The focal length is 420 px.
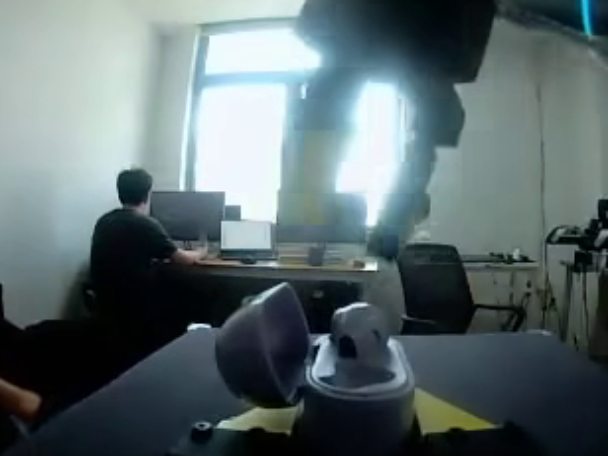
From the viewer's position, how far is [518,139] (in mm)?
2748

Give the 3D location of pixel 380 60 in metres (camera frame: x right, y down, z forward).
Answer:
(0.040, -0.093, 0.214)

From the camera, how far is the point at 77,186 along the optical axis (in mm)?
2363

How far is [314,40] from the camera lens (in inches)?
9.09

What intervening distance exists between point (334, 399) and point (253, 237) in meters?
2.57

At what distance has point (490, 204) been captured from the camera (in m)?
2.79

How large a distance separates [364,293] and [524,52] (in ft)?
7.37

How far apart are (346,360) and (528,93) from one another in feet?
10.80

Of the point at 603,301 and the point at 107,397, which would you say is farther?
the point at 603,301

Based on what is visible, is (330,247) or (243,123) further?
(243,123)

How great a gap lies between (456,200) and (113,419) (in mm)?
2812

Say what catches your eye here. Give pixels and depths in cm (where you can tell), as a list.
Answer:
- earbud case (348, 413): 8.3 cm
- window (247, 135)

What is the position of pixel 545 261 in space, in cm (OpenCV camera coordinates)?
(158.5, 22.0, 240.5)

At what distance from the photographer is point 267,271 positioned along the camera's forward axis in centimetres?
222.0

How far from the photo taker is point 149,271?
2.04 meters

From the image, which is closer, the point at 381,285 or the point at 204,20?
the point at 381,285

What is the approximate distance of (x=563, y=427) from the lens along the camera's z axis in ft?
1.04

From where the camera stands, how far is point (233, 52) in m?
3.16
